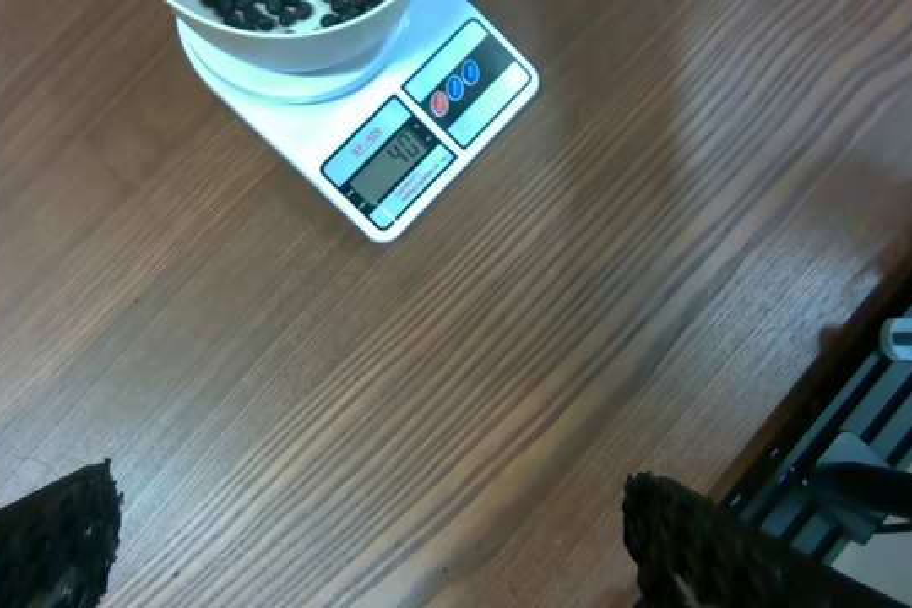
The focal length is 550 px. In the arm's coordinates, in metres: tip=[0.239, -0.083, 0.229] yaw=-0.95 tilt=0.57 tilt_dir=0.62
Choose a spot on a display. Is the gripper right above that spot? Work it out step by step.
Display: pixel (401, 154)
Spot straight below the gripper: (383, 406)
Gap right in the image: about 0.010 m
Gap up in the image: about 0.150 m
Image right, in the arm's axes = (cos(yaw), sin(yaw)) = (cos(-0.95), sin(-0.95)) = (0.582, -0.813)
Image up, in the arm's axes = (-sin(yaw), cos(yaw)) = (0.813, 0.582)
Move = gap right * image right + gap up * image up = 0.010 * (0.582, -0.813) + 0.150 * (0.813, 0.582) = (0.128, 0.079) m
Target = tip + move = (0.239, -0.083) + (0.128, 0.079) = (0.367, -0.004) m
Length of the move = sqrt(0.128^2 + 0.079^2) = 0.150 m
Lined up (within 0.02 m)? 0.150 >= 0.02, so no
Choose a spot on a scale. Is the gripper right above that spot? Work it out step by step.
Scale: pixel (380, 124)
Spot straight below the gripper: (383, 406)
Gap right in the image: about -0.003 m
Gap up in the image: about 0.168 m
Image right, in the arm's axes = (cos(yaw), sin(yaw)) = (cos(-0.95), sin(-0.95)) = (0.582, -0.813)
Image up, in the arm's axes = (-sin(yaw), cos(yaw)) = (0.813, 0.582)
Move = gap right * image right + gap up * image up = -0.003 * (0.582, -0.813) + 0.168 * (0.813, 0.582) = (0.135, 0.100) m
Target = tip + move = (0.239, -0.083) + (0.135, 0.100) = (0.374, 0.017) m
Length of the move = sqrt(0.135^2 + 0.100^2) = 0.168 m
Lined up (within 0.02 m)? 0.168 >= 0.02, so no
